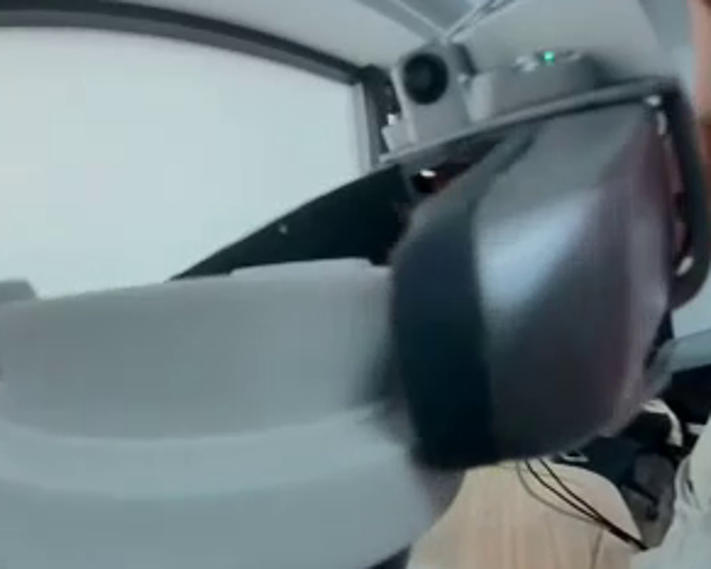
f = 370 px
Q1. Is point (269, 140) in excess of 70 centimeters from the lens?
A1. yes

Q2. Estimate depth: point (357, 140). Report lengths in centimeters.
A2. 151.2 centimeters

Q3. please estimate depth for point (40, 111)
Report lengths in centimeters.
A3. 72.3 centimeters

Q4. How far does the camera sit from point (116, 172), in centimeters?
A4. 86.4 centimeters

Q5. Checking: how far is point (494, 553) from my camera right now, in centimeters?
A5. 24.0 centimeters

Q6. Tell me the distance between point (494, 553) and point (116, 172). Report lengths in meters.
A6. 1.087 meters

